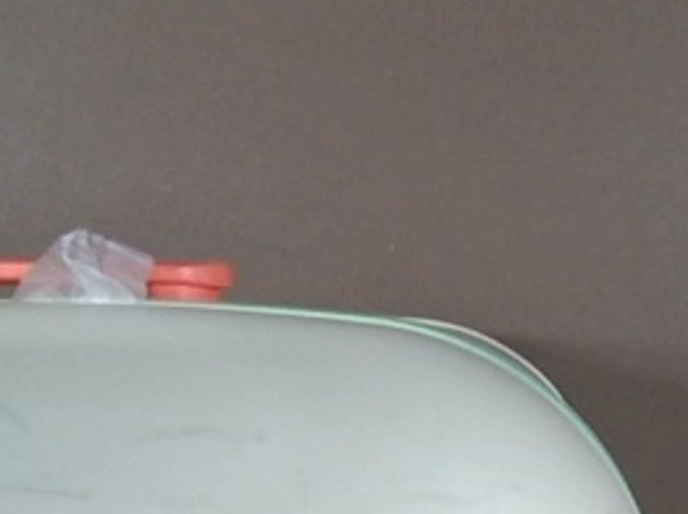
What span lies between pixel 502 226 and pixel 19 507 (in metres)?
0.205

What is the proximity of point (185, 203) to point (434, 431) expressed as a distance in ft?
0.688

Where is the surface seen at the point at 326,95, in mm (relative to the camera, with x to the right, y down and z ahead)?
(-4, -51, 340)

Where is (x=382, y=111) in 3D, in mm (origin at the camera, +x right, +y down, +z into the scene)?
(13, -46, 337)

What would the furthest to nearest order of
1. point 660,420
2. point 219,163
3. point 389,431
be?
point 219,163 → point 660,420 → point 389,431

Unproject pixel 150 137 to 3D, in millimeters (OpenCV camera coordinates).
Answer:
(-62, -38, 350)

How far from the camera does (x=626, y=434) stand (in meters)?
0.317

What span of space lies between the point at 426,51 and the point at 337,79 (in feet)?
0.099

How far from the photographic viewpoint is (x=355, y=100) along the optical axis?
1.110 ft

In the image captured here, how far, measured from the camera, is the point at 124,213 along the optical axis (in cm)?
35.0

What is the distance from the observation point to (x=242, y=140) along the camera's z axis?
344 millimetres

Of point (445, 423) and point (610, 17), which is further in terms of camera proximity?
point (610, 17)

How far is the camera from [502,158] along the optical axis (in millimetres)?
329

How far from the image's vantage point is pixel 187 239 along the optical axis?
34.6 centimetres

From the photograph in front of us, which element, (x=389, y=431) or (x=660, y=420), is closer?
(x=389, y=431)

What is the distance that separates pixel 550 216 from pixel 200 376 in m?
0.191

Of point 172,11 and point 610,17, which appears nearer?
point 610,17

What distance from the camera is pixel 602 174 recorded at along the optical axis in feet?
1.059

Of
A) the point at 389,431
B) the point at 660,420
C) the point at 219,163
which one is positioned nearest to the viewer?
the point at 389,431

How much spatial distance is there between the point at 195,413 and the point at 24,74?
9.18 inches

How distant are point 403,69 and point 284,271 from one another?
0.247ft

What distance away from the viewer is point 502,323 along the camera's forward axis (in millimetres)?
326

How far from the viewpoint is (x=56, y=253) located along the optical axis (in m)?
0.181
